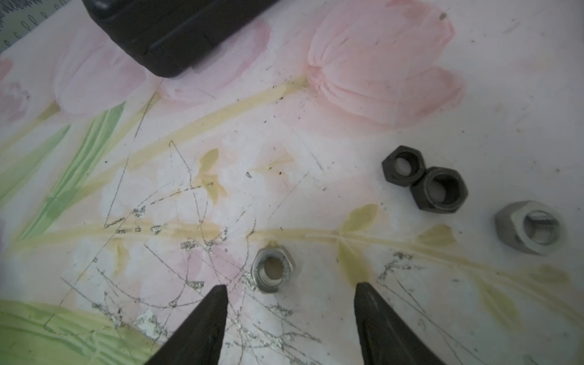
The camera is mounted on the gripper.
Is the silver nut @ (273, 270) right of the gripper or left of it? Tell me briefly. Left, as far as I can tell.
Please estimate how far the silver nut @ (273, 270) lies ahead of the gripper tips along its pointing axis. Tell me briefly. Close to 0.028 metres.
